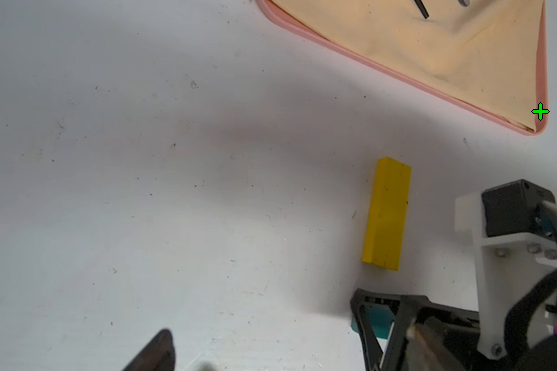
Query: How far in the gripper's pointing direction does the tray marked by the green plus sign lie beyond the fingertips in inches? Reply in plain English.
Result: About 11.7 inches, forward only.
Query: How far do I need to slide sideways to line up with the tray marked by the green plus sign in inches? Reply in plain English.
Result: 12.2 inches right.
